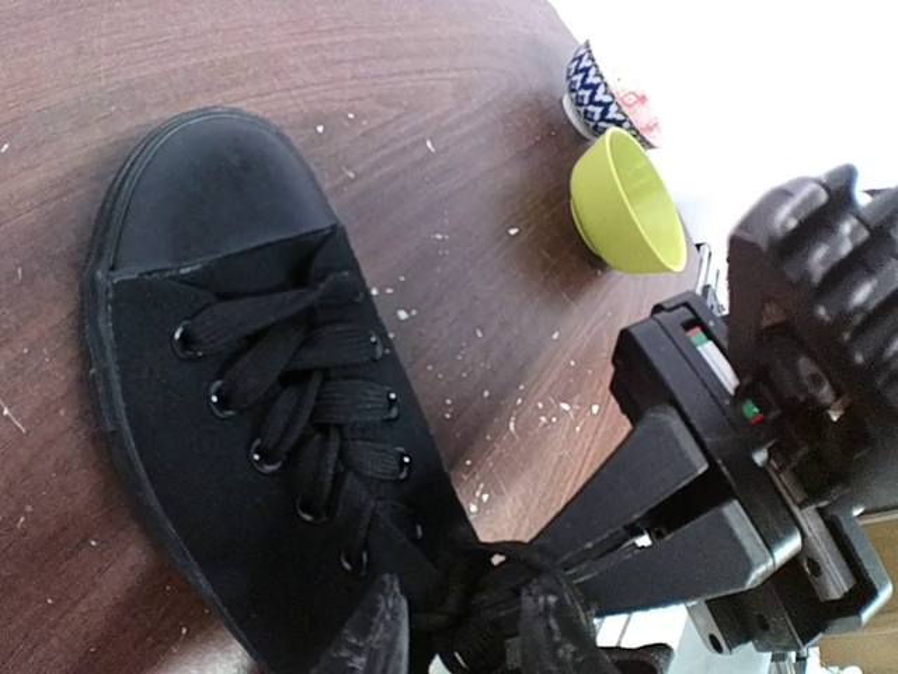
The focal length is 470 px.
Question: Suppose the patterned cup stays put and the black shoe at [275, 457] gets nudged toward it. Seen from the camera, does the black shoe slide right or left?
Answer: right

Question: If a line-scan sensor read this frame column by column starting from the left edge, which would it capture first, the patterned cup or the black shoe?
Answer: the black shoe

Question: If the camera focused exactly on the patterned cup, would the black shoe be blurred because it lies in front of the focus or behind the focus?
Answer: in front of the focus

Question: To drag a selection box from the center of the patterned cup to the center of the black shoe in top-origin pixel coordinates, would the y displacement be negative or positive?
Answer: positive

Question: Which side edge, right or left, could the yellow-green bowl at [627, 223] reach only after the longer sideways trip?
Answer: left

